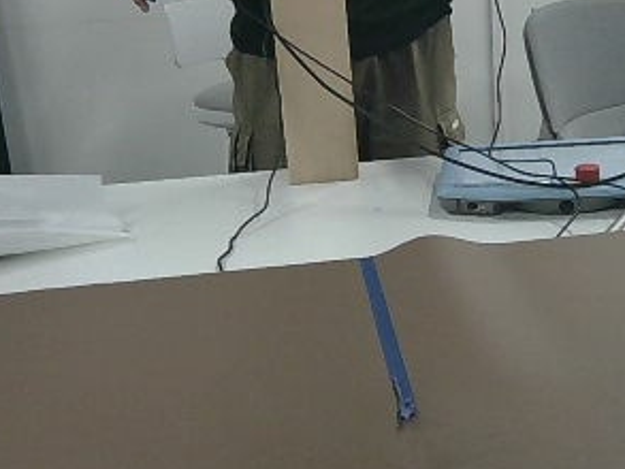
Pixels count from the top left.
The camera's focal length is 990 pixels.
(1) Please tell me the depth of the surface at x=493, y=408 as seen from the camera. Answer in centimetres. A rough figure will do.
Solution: Approximately 50 cm.
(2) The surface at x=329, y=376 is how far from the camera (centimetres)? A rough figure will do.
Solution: It's about 55 cm away.
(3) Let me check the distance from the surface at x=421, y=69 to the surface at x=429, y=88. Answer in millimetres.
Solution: Roughly 41 mm.
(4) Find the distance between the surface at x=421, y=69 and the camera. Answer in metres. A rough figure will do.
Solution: 1.65 m.
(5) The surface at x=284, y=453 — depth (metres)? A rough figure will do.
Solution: Maybe 0.48 m.
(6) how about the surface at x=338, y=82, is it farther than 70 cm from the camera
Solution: yes
